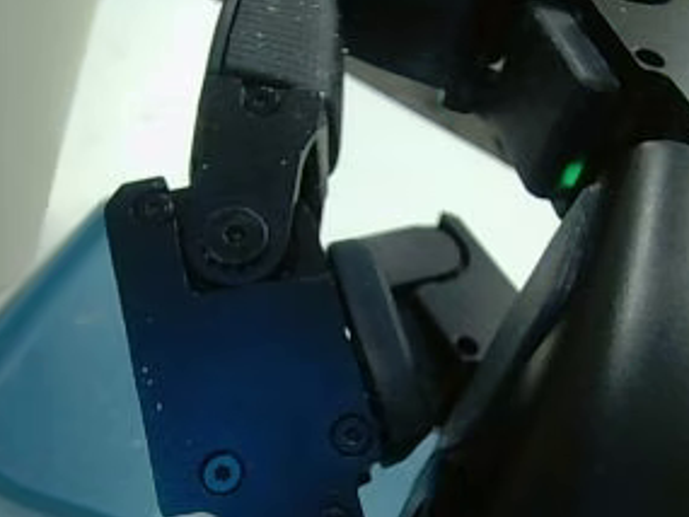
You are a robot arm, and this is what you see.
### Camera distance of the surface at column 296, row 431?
7.4 cm.

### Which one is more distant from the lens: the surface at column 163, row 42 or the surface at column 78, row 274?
The surface at column 163, row 42.

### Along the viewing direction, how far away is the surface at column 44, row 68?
20.5 cm.

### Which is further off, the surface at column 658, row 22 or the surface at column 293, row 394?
The surface at column 658, row 22.

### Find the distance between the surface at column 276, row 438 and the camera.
7.4 cm.

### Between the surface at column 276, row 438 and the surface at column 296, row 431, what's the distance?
0.2 cm.

